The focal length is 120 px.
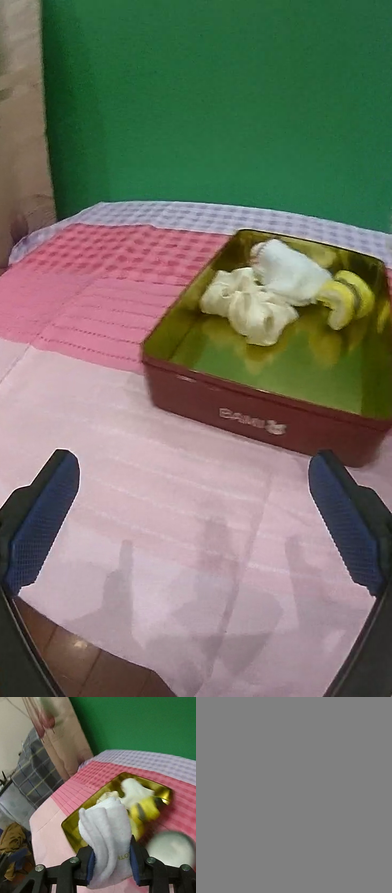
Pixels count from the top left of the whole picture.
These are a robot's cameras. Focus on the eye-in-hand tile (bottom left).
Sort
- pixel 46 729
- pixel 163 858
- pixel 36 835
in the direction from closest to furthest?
1. pixel 163 858
2. pixel 36 835
3. pixel 46 729

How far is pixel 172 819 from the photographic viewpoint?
0.22 m

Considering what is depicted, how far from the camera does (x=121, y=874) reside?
0.270 feet

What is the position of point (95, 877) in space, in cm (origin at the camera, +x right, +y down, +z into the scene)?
(-0.4, 6.8, 8.0)

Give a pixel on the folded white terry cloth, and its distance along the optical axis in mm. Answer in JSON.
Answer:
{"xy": [106, 832], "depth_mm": 94}

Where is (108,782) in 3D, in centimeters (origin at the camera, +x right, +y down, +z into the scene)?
(3.0, -3.5, 33.4)

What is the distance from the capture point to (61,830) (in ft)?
1.15

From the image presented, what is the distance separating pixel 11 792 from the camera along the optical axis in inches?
31.17

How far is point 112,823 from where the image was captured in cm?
10.0

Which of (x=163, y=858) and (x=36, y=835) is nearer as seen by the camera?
(x=163, y=858)

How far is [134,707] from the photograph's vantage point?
0.36 metres

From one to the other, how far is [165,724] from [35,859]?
0.64 meters

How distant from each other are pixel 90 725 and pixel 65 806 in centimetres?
53.0

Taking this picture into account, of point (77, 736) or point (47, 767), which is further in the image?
point (47, 767)

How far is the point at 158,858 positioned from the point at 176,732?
409 millimetres

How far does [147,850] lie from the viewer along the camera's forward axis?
161 mm

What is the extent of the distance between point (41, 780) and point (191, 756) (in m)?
0.96

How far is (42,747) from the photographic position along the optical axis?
2.756 feet
